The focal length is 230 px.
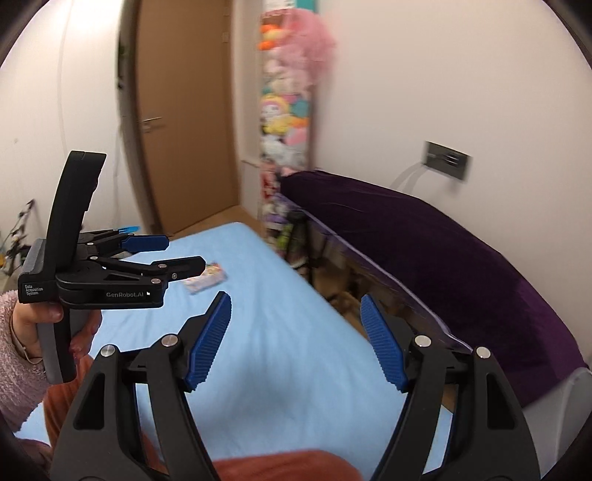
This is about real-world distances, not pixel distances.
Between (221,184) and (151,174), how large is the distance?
71.1cm

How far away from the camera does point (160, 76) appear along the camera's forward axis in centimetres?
112.5

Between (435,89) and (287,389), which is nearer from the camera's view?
(287,389)

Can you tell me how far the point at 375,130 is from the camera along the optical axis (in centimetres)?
83.1

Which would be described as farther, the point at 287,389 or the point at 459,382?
the point at 287,389

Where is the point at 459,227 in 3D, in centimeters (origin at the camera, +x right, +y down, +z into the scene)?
(51.7, -3.3, 58.8)

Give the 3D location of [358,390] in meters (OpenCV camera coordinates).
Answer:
(0.131, 0.319, 0.387)

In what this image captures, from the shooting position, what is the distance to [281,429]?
0.322 m

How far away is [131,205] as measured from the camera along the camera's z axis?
1170mm

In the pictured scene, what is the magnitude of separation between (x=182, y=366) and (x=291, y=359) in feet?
1.473

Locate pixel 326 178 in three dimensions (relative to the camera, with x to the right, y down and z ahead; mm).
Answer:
(137, -269, 1006)

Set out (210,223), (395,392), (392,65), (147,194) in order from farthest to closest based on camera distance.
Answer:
(210,223)
(147,194)
(392,65)
(395,392)

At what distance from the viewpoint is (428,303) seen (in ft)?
1.700

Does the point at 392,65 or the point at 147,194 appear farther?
the point at 147,194

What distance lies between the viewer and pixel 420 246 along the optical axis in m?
0.567

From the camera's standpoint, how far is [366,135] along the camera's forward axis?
87.7 cm

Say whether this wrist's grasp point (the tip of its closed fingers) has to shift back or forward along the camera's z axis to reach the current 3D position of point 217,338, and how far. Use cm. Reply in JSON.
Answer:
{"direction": "back", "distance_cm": 2.9}

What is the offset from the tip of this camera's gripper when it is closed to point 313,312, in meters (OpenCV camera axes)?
(0.046, 0.158, 0.446)

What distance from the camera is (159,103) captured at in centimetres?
123.8

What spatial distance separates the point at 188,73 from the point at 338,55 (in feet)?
3.987

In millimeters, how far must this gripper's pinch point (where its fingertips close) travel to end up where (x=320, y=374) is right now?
395

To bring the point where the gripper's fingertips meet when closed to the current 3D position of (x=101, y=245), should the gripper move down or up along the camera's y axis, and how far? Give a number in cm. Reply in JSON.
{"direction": "up", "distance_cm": 3.0}

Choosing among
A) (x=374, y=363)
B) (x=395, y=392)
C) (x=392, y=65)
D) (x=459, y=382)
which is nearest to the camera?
(x=459, y=382)

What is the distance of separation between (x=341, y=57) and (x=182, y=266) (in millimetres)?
1106

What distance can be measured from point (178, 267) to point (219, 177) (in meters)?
1.994

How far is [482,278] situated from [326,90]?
104.2cm

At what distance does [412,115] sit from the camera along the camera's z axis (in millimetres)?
667
